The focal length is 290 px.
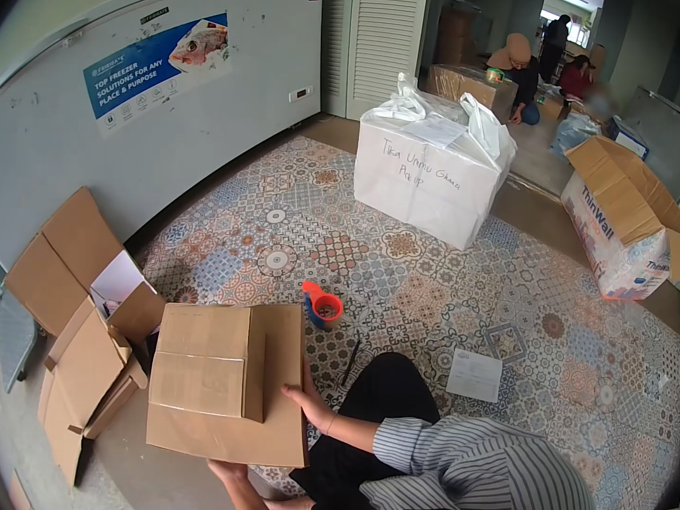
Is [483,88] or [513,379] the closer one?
[513,379]

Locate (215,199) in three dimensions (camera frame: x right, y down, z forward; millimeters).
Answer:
(-540, -236, 1155)

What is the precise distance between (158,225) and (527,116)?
254.5cm

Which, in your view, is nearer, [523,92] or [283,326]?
[283,326]

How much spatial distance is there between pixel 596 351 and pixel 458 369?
0.569 m

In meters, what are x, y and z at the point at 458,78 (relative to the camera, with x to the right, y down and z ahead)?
(0.660, -1.052, 1.372)

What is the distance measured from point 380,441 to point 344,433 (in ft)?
0.217

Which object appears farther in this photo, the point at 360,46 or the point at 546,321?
the point at 360,46

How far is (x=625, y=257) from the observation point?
0.666 m

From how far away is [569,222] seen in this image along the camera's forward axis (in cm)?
105.8

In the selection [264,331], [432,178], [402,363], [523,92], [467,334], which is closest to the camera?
[264,331]

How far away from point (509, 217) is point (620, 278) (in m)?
0.563

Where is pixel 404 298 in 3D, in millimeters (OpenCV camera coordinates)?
(194, 130, 848)

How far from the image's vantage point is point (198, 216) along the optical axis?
1100mm

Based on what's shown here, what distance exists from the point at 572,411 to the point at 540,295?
1.416ft

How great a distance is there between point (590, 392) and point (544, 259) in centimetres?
55.8

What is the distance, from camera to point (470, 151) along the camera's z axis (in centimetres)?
73.8

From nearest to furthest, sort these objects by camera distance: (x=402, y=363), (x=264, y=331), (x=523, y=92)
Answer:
(x=264, y=331) < (x=402, y=363) < (x=523, y=92)

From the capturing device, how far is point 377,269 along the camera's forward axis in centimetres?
91.5

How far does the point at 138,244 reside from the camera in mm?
963

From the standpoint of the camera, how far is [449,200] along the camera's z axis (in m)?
0.856

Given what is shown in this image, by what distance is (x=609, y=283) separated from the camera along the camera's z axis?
0.759 metres

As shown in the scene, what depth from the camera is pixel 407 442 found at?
1.190ft
